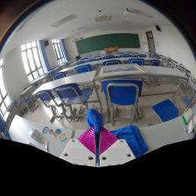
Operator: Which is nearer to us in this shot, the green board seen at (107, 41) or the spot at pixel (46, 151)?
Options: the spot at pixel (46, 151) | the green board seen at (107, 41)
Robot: the spot at pixel (46, 151)
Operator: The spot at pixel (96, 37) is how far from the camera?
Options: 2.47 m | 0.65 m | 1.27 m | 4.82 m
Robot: 4.82 m
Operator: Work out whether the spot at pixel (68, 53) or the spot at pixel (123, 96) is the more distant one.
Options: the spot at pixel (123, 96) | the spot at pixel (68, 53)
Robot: the spot at pixel (68, 53)
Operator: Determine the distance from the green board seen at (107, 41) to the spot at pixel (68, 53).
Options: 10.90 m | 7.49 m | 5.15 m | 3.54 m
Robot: 3.54 m
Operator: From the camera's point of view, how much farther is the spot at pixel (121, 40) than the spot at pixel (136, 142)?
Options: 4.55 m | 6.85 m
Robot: 4.55 m
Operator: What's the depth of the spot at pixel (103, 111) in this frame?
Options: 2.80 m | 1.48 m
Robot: 1.48 m
